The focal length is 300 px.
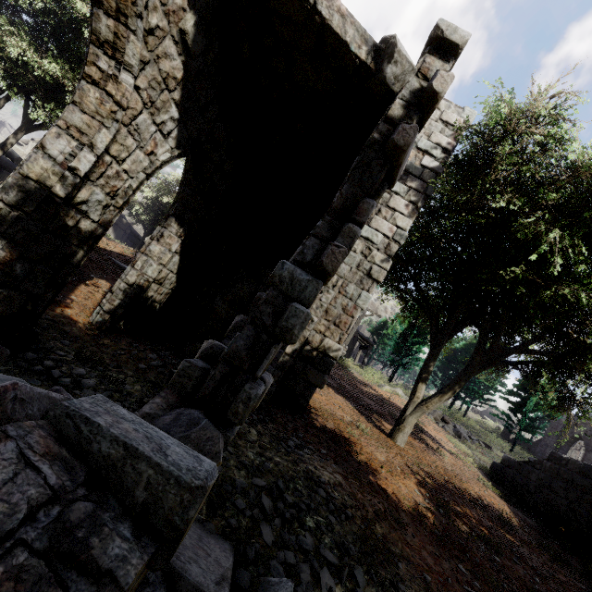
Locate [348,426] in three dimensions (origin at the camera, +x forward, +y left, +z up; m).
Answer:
(8.35, -1.47, -3.69)

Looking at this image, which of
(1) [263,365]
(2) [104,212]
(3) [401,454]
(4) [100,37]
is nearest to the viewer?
(1) [263,365]

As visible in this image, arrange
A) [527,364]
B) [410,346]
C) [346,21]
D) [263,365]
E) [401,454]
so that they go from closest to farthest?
1. [263,365]
2. [346,21]
3. [401,454]
4. [527,364]
5. [410,346]

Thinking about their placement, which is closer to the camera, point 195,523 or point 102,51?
point 195,523

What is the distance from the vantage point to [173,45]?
383 centimetres

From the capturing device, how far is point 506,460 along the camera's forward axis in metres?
12.8

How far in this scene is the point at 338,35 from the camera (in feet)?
11.9

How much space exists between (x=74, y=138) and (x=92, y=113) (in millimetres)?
358

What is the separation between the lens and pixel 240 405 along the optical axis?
2553 mm

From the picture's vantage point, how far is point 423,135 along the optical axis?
9055mm

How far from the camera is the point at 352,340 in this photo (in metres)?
35.1

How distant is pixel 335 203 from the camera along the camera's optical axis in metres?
3.77

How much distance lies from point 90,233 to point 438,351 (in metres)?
9.86

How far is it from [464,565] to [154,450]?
597 centimetres

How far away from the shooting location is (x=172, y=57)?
3.91 meters

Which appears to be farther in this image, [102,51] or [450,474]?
[450,474]

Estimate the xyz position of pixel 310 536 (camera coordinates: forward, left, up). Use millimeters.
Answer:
(3496, -169, -2846)

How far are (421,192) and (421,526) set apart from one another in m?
8.03

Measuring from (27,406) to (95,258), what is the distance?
30.0ft

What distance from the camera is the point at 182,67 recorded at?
413 cm

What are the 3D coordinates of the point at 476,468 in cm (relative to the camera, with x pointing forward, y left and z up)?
(1234, -754, -719)

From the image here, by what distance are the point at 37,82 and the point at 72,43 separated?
1.67 metres

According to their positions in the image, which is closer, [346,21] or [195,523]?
[195,523]
